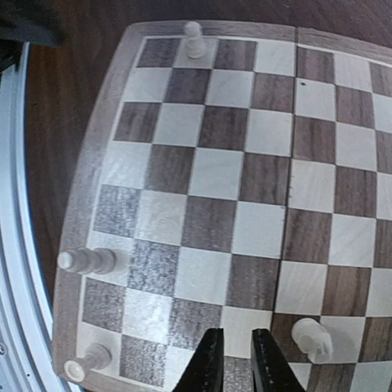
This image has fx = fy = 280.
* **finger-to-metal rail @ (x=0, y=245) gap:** 0.230 m
